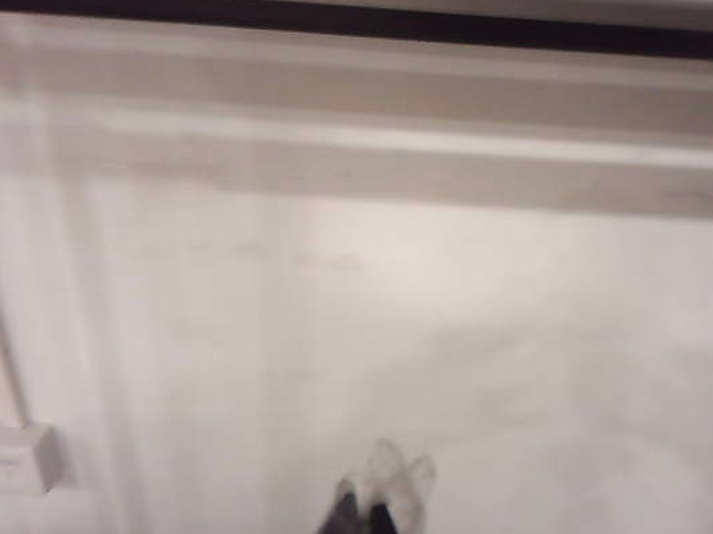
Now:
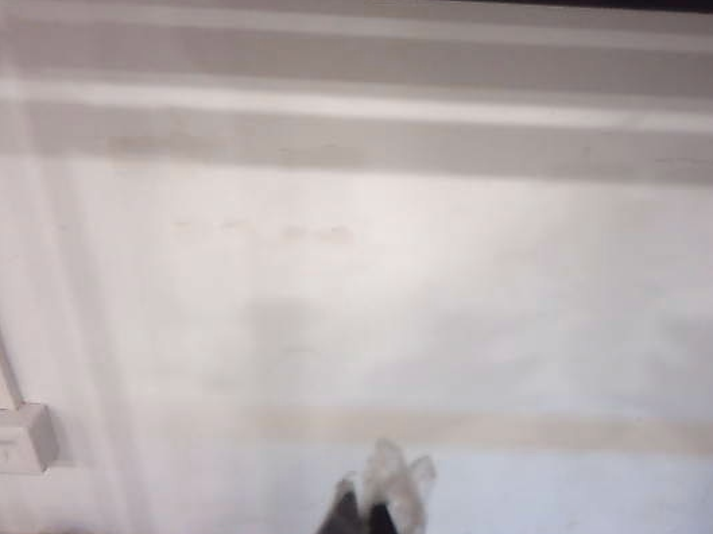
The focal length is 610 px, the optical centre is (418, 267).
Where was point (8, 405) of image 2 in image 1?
[15, 424]
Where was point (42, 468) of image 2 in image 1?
[45, 489]
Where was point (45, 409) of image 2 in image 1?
[50, 429]
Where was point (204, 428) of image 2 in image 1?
[209, 451]
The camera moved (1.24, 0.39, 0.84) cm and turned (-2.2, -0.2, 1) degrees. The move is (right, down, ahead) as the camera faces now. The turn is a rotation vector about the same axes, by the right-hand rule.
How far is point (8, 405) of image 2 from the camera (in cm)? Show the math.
Same point in image 1: (15, 424)
Lens distortion: small
Without the rotation = (15, 424) rotated by (2.2, 0.2, -1) degrees = (24, 406)
Disparity in x = 24 - 8 = 16 px
Pixels from centre = 24 - 418 = -394 px
Depth = (focal length * move right - pixels from centre * move ahead) / disparity = (610 * 1.24 - (-394) * 0.84) / 16 = (756.4 - (-330.96)) / 16 = 1087.36 / 16 = 68.0 cm
